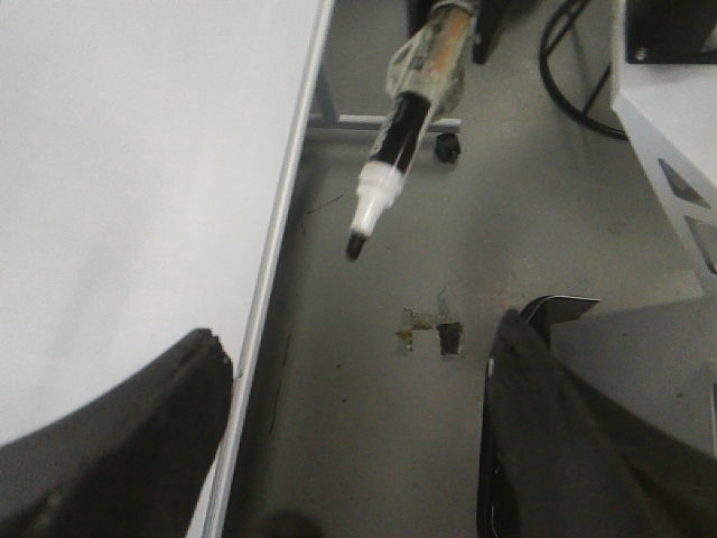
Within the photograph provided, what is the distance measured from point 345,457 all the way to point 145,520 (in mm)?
1051

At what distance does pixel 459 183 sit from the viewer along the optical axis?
4.077 ft

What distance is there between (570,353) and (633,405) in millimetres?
177

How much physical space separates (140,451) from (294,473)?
107.8 centimetres

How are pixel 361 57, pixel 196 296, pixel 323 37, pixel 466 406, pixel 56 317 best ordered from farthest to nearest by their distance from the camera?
pixel 361 57
pixel 466 406
pixel 323 37
pixel 196 296
pixel 56 317

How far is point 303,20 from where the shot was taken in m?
0.57

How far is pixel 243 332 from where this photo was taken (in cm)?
47.1

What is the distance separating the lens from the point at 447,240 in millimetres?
1197

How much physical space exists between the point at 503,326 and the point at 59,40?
0.38 meters

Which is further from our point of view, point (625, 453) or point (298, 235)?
point (298, 235)

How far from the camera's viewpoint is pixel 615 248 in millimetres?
1141

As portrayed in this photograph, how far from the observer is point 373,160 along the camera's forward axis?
0.18 meters

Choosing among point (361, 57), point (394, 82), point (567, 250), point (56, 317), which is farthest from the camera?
point (361, 57)

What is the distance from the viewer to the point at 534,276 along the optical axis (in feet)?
3.75

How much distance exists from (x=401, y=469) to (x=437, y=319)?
295 mm

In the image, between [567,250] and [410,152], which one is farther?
[567,250]

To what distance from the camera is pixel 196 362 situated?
0.10m

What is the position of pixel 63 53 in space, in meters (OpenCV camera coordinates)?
(-0.200, -0.129, 0.374)

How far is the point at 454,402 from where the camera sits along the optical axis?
1.07 meters

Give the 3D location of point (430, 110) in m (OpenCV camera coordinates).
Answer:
(0.024, -0.046, 0.188)

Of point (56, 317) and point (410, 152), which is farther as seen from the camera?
point (56, 317)

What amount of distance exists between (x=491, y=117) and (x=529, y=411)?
1274mm

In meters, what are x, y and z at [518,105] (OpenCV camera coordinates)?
(0.374, -0.325, 1.300)
